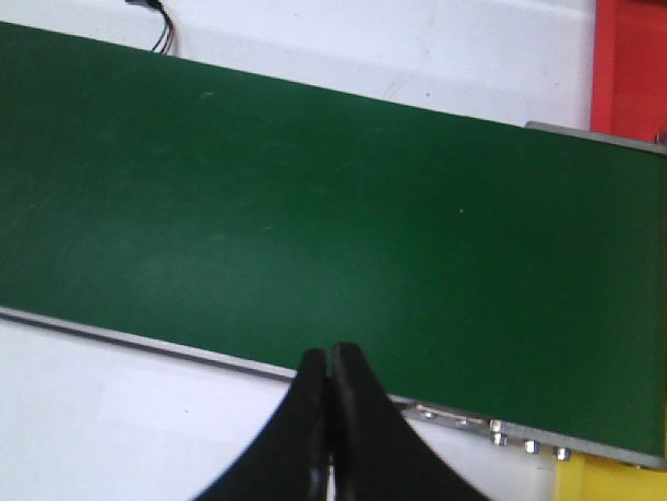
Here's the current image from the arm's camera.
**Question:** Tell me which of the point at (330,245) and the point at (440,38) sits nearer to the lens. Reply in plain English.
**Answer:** the point at (330,245)

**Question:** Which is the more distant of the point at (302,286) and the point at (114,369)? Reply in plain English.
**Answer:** It would be the point at (114,369).

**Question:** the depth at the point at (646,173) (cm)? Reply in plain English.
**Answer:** I'd say 27.1 centimeters.

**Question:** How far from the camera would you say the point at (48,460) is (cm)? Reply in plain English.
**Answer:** Roughly 28.7 centimeters from the viewpoint.

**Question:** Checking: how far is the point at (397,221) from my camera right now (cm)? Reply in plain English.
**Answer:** About 26.0 centimeters from the camera.

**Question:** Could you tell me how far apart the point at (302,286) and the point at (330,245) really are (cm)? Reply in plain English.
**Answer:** Around 2.4 centimeters, point to point.

